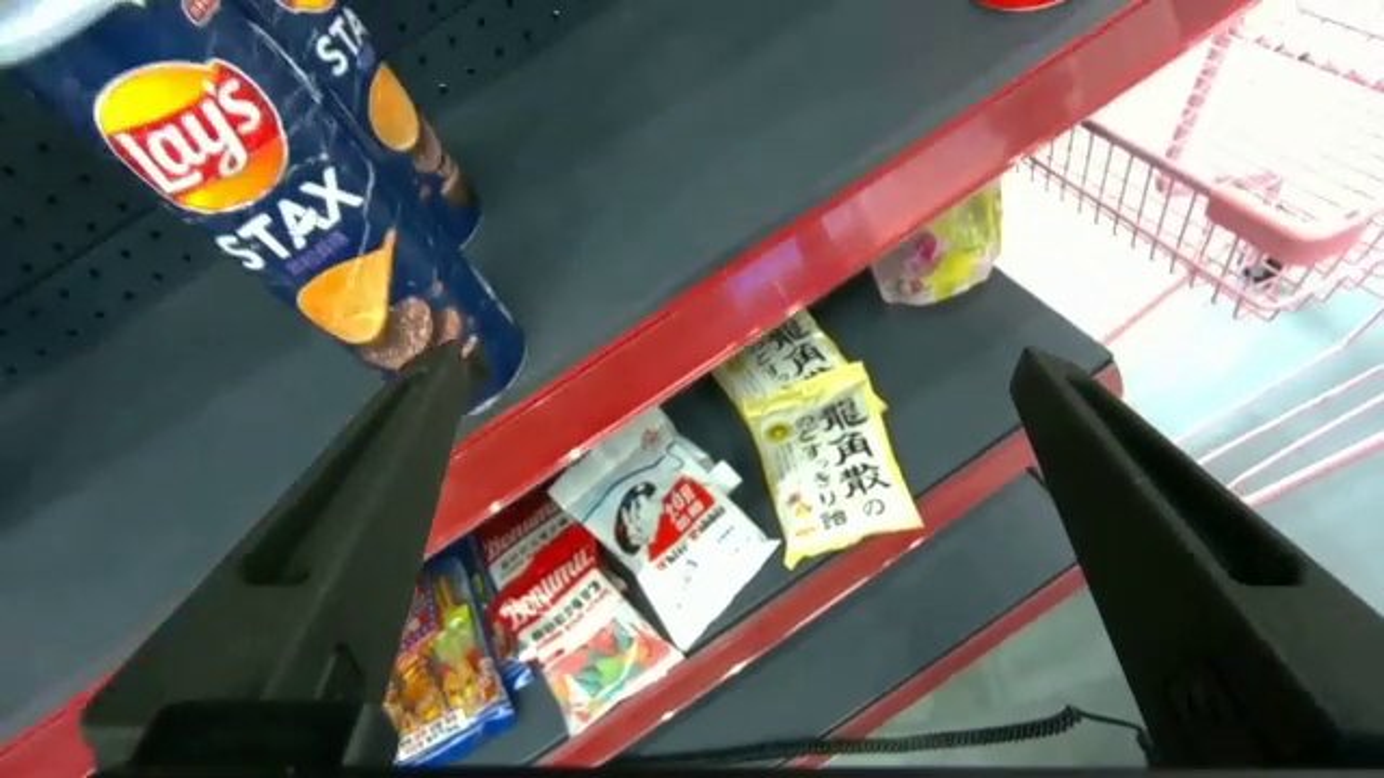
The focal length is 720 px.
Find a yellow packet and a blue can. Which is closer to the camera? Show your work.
Yellow packet: at (844, 498), depth ≈ 68.1 cm
Blue can: at (176, 78), depth ≈ 20.7 cm
Comparison: 20.7 < 68.1
Answer: blue can
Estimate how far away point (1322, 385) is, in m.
1.09
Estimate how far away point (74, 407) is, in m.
0.49
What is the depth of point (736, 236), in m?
0.35
